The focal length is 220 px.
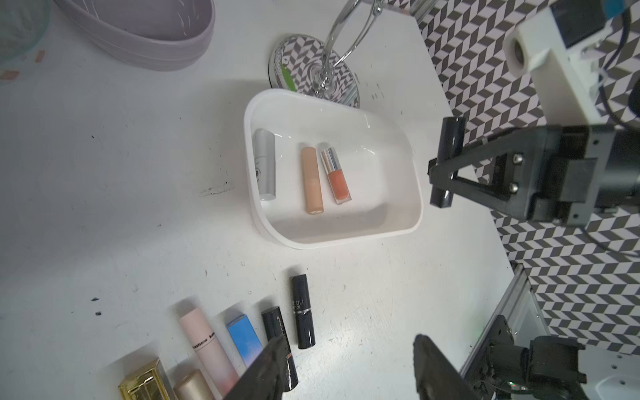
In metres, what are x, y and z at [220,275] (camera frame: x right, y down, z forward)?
(-0.127, 0.060, 0.236)

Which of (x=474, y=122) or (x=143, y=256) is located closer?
(x=143, y=256)

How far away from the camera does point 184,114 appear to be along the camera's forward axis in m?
0.249

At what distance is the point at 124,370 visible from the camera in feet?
0.606

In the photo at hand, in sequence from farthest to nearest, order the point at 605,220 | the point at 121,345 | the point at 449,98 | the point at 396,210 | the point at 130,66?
the point at 449,98 > the point at 605,220 > the point at 396,210 > the point at 130,66 > the point at 121,345

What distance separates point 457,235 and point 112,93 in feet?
1.920

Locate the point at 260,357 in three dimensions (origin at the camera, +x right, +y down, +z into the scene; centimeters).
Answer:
(-2.8, 4.6, 7.7)

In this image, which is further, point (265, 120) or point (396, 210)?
point (396, 210)

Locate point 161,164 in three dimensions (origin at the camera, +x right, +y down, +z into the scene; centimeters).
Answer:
(-18.3, -4.8, 22.8)

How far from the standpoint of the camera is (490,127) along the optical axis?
61.5cm

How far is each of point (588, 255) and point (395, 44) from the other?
67.1 cm

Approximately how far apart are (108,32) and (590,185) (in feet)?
1.232

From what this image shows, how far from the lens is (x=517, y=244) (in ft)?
2.152

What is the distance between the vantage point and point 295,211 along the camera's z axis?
0.299 m

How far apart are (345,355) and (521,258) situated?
25.25 inches

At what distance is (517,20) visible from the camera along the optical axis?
508mm

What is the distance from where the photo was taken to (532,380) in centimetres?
37.6

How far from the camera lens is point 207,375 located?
21.4cm

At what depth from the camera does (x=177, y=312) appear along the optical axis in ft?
0.693

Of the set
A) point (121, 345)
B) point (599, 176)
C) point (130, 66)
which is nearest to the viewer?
point (599, 176)

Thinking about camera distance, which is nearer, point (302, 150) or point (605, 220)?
point (302, 150)

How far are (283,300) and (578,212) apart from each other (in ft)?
0.914

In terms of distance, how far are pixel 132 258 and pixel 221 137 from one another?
5.80 inches
